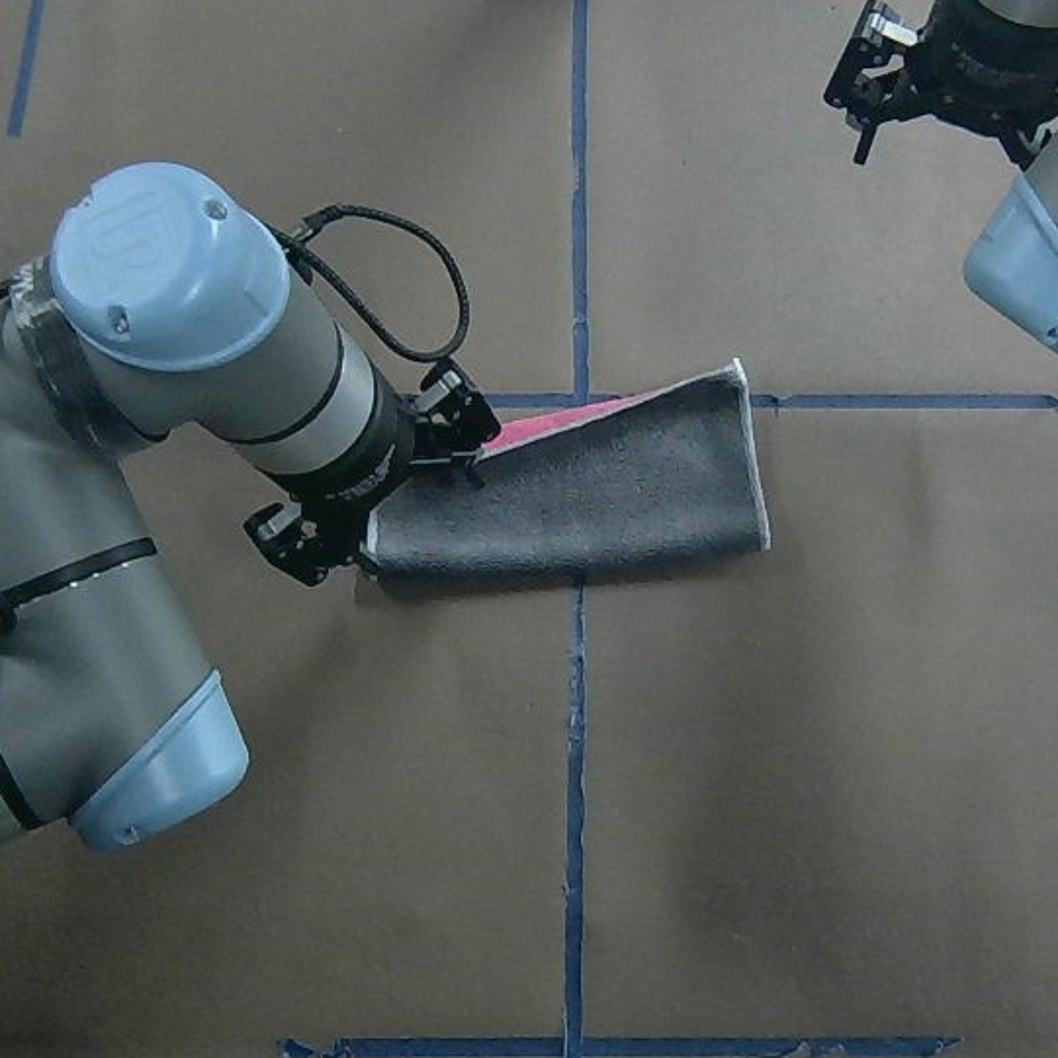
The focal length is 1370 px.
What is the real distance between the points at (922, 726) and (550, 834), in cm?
23.1
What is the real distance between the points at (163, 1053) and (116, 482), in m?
0.363
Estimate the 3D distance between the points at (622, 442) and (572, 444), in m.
0.033
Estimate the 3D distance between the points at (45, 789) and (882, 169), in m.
0.702
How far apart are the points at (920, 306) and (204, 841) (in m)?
0.574
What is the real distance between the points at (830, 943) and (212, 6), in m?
0.791
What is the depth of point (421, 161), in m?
0.963
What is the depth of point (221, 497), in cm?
87.1
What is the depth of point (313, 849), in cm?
79.2
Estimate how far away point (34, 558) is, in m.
0.533
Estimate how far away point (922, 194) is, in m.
0.956
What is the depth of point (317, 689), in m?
0.826
